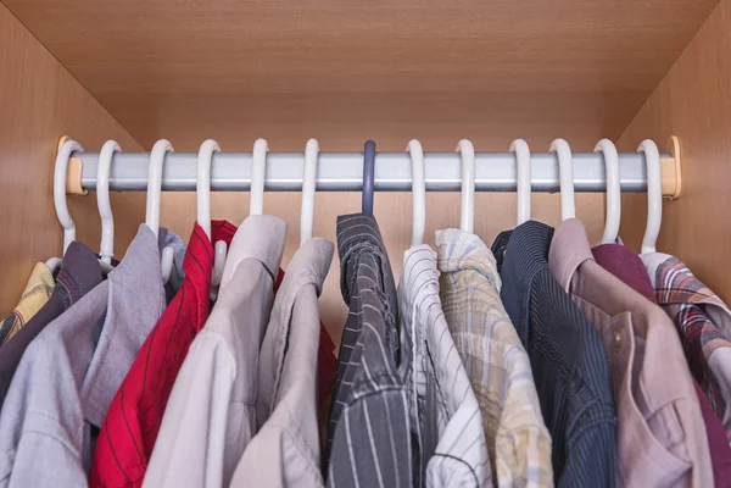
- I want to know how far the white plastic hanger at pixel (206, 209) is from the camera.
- approximately 84.2 centimetres
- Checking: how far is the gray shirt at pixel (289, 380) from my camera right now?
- approximately 67.3 centimetres
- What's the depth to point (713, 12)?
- approximately 82.4 centimetres
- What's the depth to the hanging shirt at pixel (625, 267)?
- approximately 78.4 centimetres
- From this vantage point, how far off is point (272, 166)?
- approximately 86.3 centimetres
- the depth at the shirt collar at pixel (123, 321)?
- approximately 75.7 centimetres
